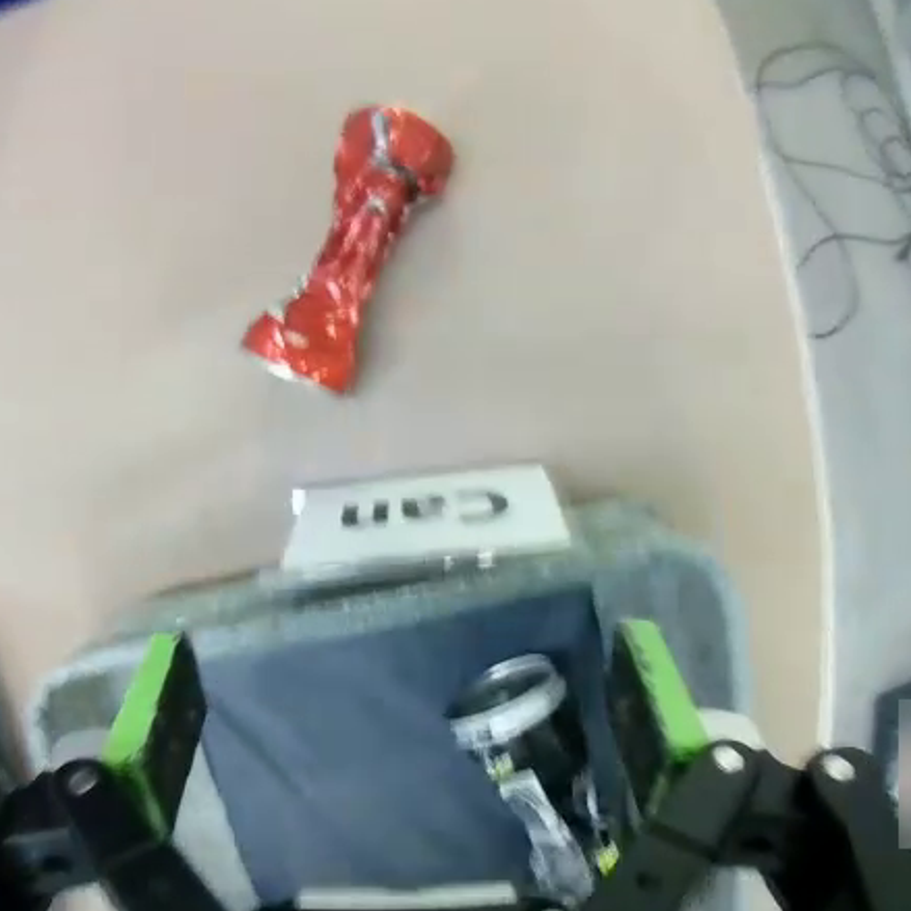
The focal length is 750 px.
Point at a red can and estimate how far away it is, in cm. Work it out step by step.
Pixel: (349, 279)
Endpoints: (291, 378), (415, 112)
Size in the image = √((415 − 291)² + (378 − 112)²) = 293 px
Real size ≈ 12.1 cm
Depth = focal length × real size / size in the image = 750 × 12.1 / 293 = 31.0 cm
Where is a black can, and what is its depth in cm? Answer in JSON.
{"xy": [519, 733], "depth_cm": 28.9}
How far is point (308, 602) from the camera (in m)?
0.277
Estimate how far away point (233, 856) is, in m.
0.354
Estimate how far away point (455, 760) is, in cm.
34.4
